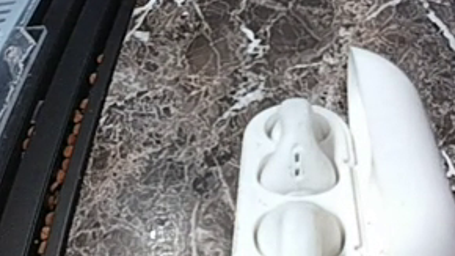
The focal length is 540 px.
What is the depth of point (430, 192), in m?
0.082
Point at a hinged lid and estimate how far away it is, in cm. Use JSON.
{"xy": [402, 189], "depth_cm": 8.2}
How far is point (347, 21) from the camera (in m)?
0.329
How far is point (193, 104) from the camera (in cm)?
28.3
